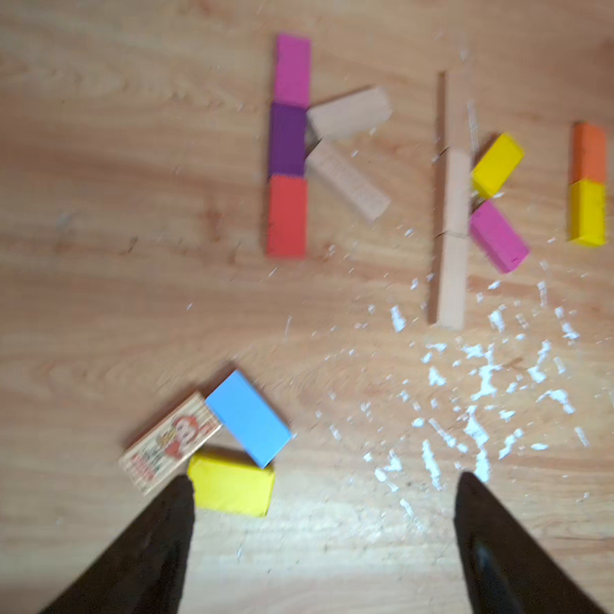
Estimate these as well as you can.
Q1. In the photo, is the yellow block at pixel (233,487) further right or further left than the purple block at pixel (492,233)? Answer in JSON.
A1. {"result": "left"}

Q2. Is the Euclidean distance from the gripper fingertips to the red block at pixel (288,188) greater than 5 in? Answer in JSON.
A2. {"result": true}

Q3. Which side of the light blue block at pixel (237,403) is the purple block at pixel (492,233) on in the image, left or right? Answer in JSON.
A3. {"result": "right"}

